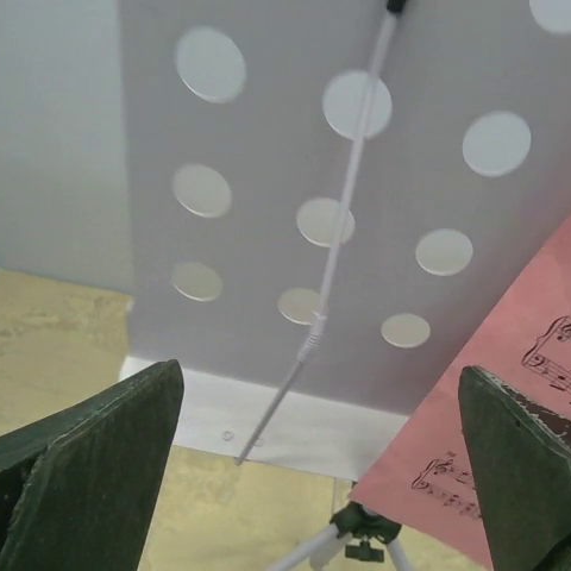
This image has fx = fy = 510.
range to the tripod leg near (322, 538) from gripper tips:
14.1 in
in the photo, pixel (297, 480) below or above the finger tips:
below
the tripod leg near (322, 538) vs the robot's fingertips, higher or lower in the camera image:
lower
